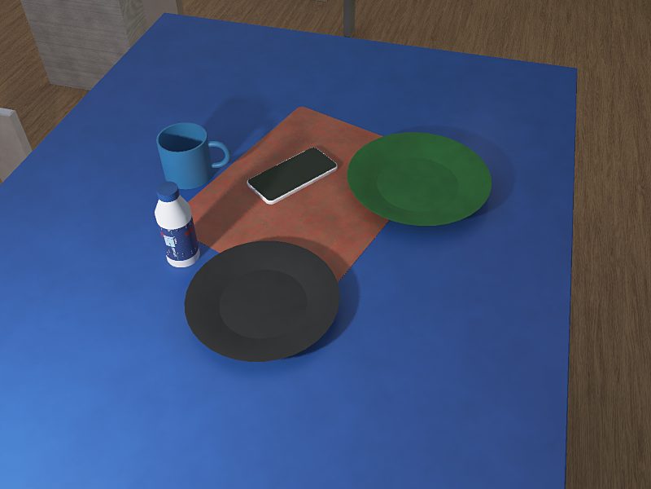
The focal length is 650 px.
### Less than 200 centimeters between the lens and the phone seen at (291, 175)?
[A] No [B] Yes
B

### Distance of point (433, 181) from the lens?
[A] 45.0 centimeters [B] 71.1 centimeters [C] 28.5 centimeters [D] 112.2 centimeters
D

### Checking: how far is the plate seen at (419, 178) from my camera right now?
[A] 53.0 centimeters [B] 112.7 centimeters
B

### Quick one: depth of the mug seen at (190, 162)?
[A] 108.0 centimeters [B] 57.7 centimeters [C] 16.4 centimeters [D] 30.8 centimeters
A

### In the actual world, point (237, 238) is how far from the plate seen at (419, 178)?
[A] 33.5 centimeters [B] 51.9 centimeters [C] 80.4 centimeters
A

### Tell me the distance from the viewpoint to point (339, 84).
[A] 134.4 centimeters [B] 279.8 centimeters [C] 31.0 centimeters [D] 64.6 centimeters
A

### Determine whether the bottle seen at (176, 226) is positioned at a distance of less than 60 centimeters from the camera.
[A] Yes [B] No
B

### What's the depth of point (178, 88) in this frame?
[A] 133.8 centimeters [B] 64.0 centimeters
A

